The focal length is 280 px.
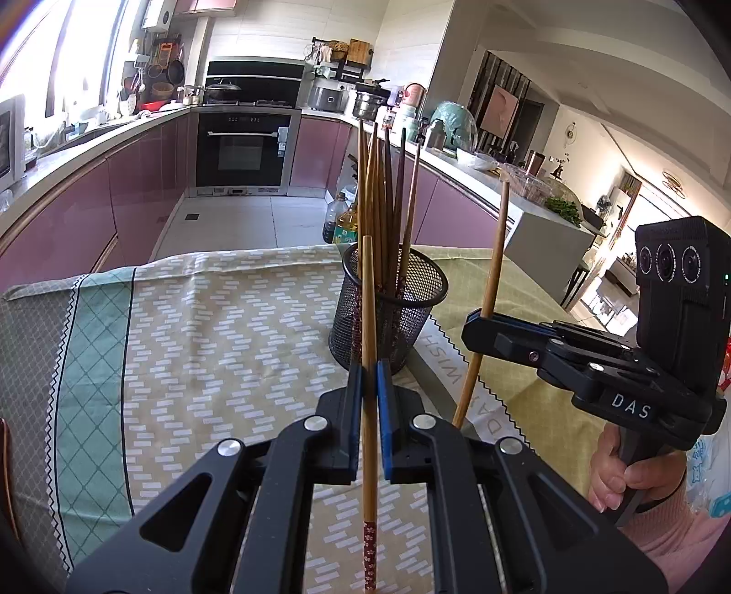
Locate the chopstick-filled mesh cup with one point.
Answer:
(389,301)

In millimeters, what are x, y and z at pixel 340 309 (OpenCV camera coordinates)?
(-23, 11, 238)

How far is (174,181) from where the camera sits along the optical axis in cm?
152.3

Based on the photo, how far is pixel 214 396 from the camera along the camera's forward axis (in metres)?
0.193

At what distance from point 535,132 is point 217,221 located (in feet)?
14.574

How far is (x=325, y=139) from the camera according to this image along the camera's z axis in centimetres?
202.7

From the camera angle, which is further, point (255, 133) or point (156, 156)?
point (255, 133)

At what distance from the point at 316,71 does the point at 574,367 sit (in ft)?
9.268

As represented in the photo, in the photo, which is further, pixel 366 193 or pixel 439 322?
pixel 439 322

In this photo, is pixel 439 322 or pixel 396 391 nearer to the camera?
pixel 396 391

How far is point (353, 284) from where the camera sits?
0.681 ft

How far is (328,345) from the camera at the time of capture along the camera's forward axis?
0.269 meters

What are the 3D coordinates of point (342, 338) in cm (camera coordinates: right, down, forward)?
(-2.1, 3.7, 24.3)

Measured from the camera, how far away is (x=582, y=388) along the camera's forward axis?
3.34 inches

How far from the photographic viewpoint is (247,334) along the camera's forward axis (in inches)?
9.88

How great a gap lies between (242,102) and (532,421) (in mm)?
2603

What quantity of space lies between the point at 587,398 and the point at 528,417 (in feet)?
0.670

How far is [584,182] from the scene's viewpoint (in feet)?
11.554
